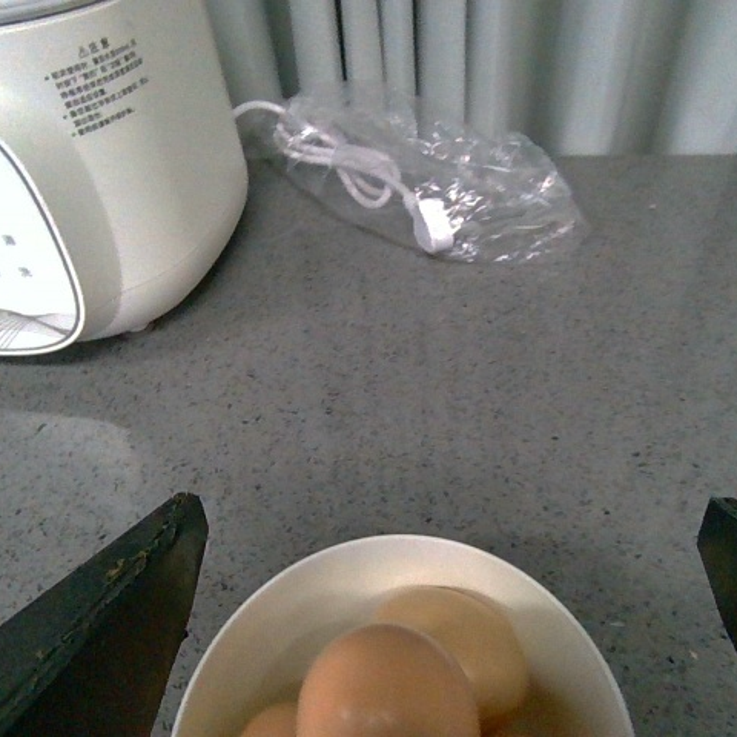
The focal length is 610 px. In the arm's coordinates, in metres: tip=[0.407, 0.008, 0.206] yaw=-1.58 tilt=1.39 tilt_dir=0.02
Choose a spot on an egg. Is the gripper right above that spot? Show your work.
Egg: pixel (381, 682)
Where the gripper would land: (448, 660)
Gap right in the image: about -0.014 m
Gap up in the image: about -0.006 m
Image right, in the arm's axes = (cos(yaw), sin(yaw)) = (cos(-1.58), sin(-1.58)) = (-0.009, -1.000)
Image up, in the arm's axes = (-sin(yaw), cos(yaw)) = (1.000, -0.009)
Move = gap right * image right + gap up * image up = -0.014 * (-0.009, -1.000) + (-0.006) * (1.000, -0.009) = (-0.006, 0.014) m
Target = tip + move = (0.407, 0.008) + (-0.006, 0.014) = (0.401, 0.022) m
Distance to move = sqrt((-0.006)^2 + 0.014^2) = 0.015 m
Lined up (within 0.02 m)? 0.015 < 0.02, so yes
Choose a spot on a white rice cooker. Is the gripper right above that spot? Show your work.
White rice cooker: pixel (74, 169)
Where the gripper would land: (448, 660)
Gap right in the image: about -0.146 m
Gap up in the image: about 0.191 m
Image right, in the arm's axes = (cos(yaw), sin(yaw)) = (cos(-1.58), sin(-1.58)) = (-0.009, -1.000)
Image up, in the arm's axes = (-sin(yaw), cos(yaw)) = (1.000, -0.009)
Move = gap right * image right + gap up * image up = -0.146 * (-0.009, -1.000) + 0.191 * (1.000, -0.009) = (0.192, 0.144) m
Target = tip + move = (0.407, 0.008) + (0.192, 0.144) = (0.599, 0.152) m
Distance to move = sqrt(0.192^2 + 0.144^2) = 0.240 m
Lined up (within 0.02 m)? 0.240 >= 0.02, so no
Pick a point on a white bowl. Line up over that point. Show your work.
White bowl: pixel (255, 664)
Where the gripper would land: (448, 660)
Gap right in the image: about -0.056 m
Gap up in the image: about 0.018 m
Image right, in the arm's axes = (cos(yaw), sin(yaw)) = (cos(-1.58), sin(-1.58)) = (-0.009, -1.000)
Image up, in the arm's axes = (-sin(yaw), cos(yaw)) = (1.000, -0.009)
Move = gap right * image right + gap up * image up = -0.056 * (-0.009, -1.000) + 0.018 * (1.000, -0.009) = (0.019, 0.056) m
Target = tip + move = (0.407, 0.008) + (0.019, 0.056) = (0.426, 0.064) m
Distance to move = sqrt(0.019^2 + 0.056^2) = 0.059 m
Already lined up (within 0.02 m)? 0.059 >= 0.02, so no
